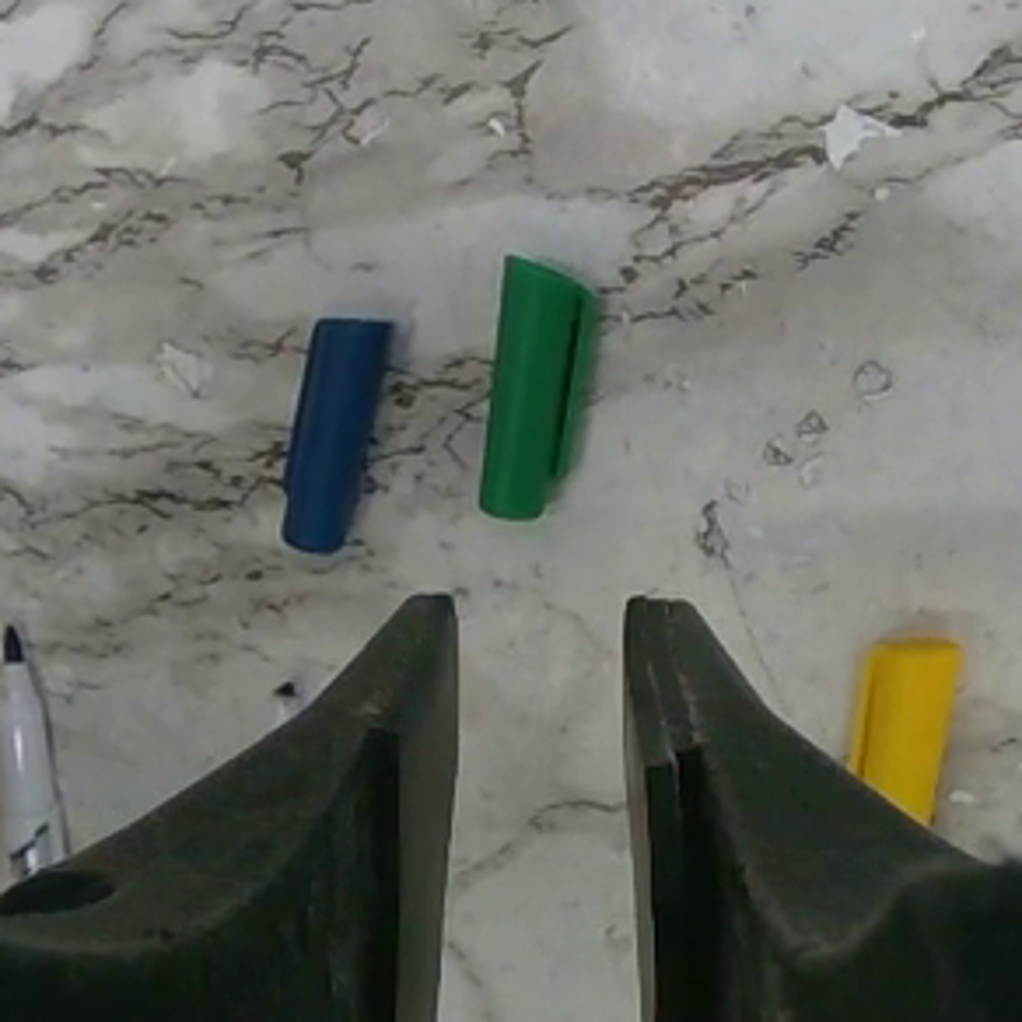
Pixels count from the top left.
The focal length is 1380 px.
Input: Considering only width, is the green cap near [547, 316] narrow enough to pass between fingers opened to 0.04 metres? Write 1 for yes and 0 for no.
Output: 1
Input: Which way does the green cap near [547, 316] have to go in the picture to reach the yellow cap near [904, 694]? Up or down?
Output: down
Input: Which horizontal direction does the green cap near [547, 316] take toward the blue cap near [344, 369] in this image, right or left?
Output: left
Input: The blue cap near [344, 369] stays where it is. Does the yellow cap near [904, 694] need to be moved left or right to reach it?
Output: left
